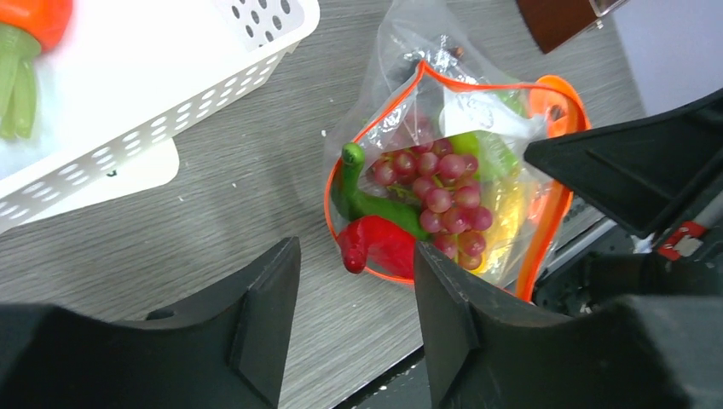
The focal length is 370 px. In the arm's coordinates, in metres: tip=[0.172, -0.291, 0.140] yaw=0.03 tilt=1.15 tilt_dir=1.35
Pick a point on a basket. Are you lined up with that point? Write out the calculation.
Basket: at (157, 60)
Going straight down, the gripper lands at: (269, 265)
Error right in the picture ≈ -0.083 m
Error up in the picture ≈ 0.130 m
Picture right, in the arm's axes = (cos(yaw), sin(yaw)) = (cos(0.03), sin(0.03)) = (1.000, 0.030)
Picture up, in the arm's axes = (-sin(yaw), cos(yaw)) = (-0.030, 1.000)
Move = error right * picture right + error up * picture up = -0.083 * (1.000, 0.030) + 0.130 * (-0.030, 1.000) = (-0.087, 0.128) m
Goal = tip + move = (0.172, -0.291) + (-0.087, 0.128) = (0.085, -0.163) m
Length of the move = sqrt((-0.087)^2 + 0.128^2) = 0.155 m
Lined up (within 0.02 m)? 0.155 >= 0.02, so no
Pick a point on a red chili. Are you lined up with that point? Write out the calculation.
Red chili: at (373, 240)
Going straight down, the gripper lands at: (269, 265)
Error right in the picture ≈ 0.023 m
Error up in the picture ≈ 0.008 m
Picture right, in the arm's axes = (cos(yaw), sin(yaw)) = (cos(0.03), sin(0.03)) = (1.000, 0.030)
Picture up, in the arm's axes = (-sin(yaw), cos(yaw)) = (-0.030, 1.000)
Move = error right * picture right + error up * picture up = 0.023 * (1.000, 0.030) + 0.008 * (-0.030, 1.000) = (0.023, 0.009) m
Goal = tip + move = (0.172, -0.291) + (0.023, 0.009) = (0.195, -0.282) m
Length of the move = sqrt(0.023^2 + 0.009^2) = 0.025 m
Lined up (within 0.02 m)? 0.025 >= 0.02, so no
